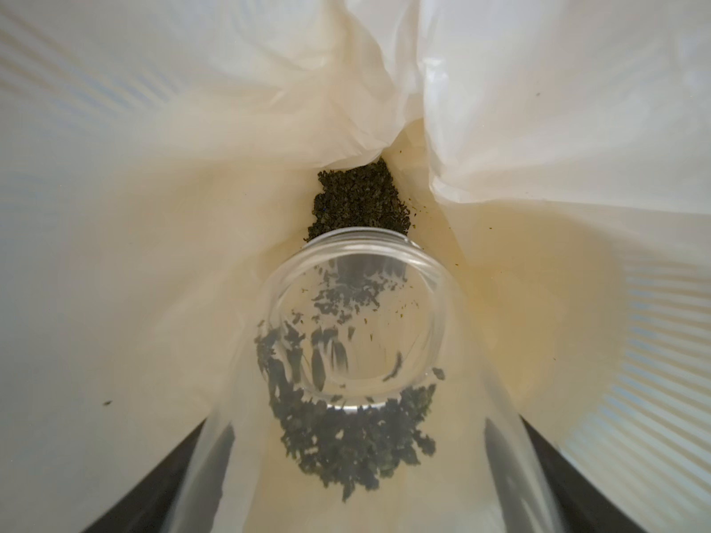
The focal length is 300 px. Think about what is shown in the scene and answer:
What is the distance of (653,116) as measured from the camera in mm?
69

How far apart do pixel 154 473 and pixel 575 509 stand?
0.09 metres

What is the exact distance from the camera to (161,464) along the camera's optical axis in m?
0.07

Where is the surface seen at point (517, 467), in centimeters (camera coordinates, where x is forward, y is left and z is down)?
(8.5, -4.6, 5.3)

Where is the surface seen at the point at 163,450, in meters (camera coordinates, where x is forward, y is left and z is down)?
(0.177, 0.110, 0.099)

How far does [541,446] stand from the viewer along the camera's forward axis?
0.08m

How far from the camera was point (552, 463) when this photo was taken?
7.1 centimetres

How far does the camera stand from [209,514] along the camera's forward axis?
85mm

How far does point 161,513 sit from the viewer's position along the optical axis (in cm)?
6.6

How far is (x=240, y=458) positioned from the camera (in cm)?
9.4

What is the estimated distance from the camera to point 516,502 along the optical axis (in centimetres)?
8.6

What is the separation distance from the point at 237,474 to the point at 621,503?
0.585 ft

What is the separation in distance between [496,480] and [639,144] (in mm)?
95

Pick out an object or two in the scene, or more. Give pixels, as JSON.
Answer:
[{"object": "clear lidless jar", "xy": [359, 323]}]
